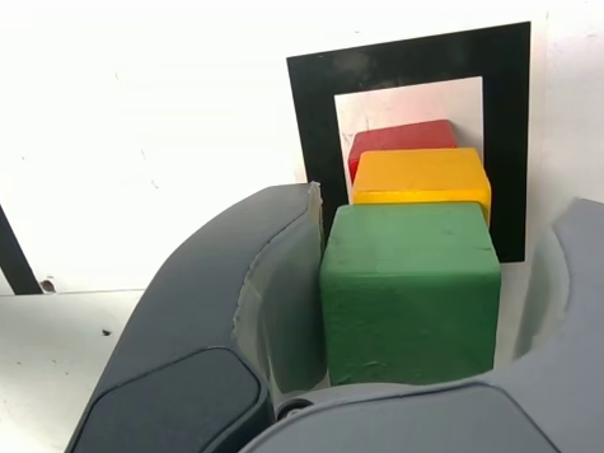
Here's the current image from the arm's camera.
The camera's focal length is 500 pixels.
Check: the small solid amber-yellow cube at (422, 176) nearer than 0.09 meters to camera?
Nope.
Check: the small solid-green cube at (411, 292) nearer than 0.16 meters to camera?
Yep.
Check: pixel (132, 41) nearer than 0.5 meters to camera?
Yep.
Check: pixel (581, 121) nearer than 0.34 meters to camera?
Yep.
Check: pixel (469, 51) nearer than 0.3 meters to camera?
Yep.
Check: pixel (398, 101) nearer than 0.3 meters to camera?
Yep.
